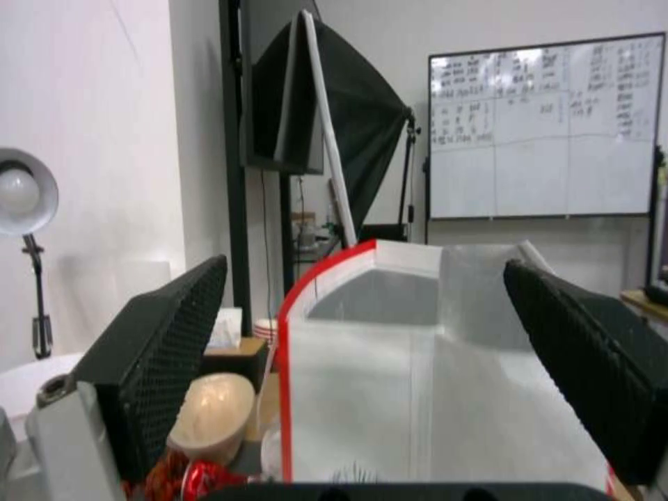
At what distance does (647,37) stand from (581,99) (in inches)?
17.80

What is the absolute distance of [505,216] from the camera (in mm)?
2407

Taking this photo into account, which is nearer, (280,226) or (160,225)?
(160,225)

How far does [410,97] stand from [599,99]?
1228mm

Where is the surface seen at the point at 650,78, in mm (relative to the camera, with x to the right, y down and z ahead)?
(2030, -858, 2173)

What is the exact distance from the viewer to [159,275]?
0.791 meters

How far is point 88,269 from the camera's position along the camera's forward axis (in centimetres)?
87.2

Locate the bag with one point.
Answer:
[417, 390]

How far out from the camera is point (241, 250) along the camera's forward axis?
955 mm

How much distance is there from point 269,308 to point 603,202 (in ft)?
7.809

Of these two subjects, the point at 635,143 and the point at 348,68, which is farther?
the point at 635,143

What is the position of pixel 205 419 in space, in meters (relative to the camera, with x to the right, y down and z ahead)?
(-0.242, 0.228, 0.622)

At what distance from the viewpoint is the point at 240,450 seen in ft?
1.925

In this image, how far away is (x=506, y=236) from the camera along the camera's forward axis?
9.000 ft

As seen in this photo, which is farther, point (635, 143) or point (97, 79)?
point (635, 143)

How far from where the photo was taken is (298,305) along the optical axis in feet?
0.968

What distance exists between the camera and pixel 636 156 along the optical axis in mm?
2249

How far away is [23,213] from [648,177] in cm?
314.4
